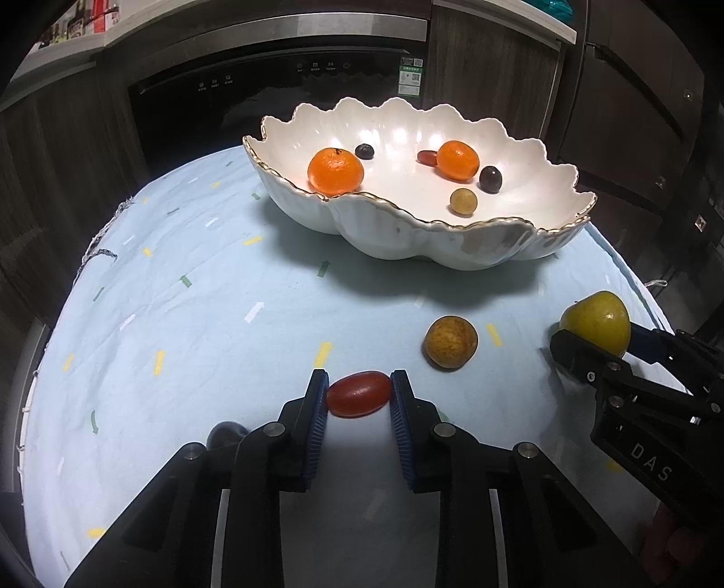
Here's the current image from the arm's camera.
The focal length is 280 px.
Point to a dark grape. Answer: 225,432
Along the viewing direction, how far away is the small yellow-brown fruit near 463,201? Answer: 19.8 centimetres
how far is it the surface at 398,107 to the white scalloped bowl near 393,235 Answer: 26.3 centimetres
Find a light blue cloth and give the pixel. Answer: 181,326
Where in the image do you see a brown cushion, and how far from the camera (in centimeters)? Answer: I can't see the brown cushion here.
